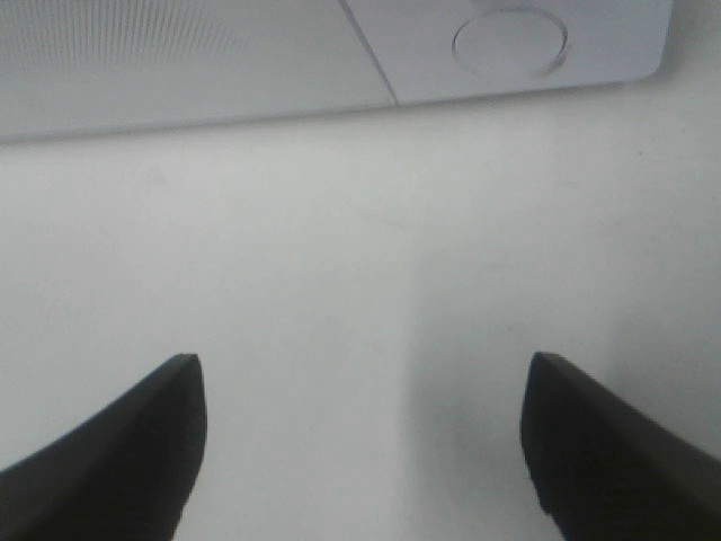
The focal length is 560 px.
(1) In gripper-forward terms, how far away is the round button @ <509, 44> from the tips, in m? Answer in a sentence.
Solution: Only counting the approach direction, the round button @ <509, 44> is forward of the fingertip plane by 0.090m.
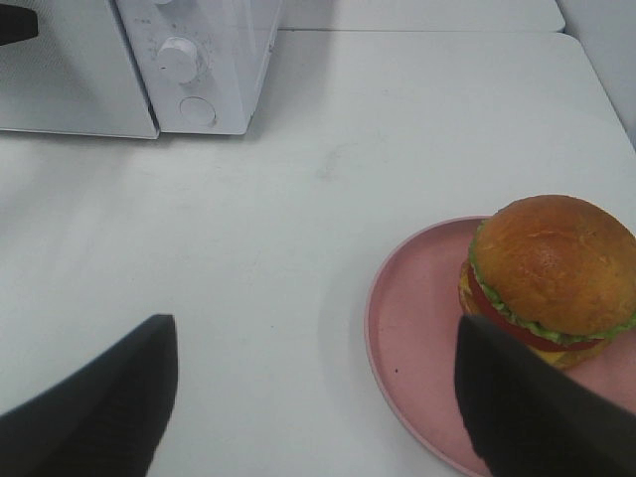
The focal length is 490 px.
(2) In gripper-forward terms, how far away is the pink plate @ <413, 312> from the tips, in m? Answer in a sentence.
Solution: Only counting the approach direction, the pink plate @ <413, 312> is forward of the fingertip plane by 0.239m.
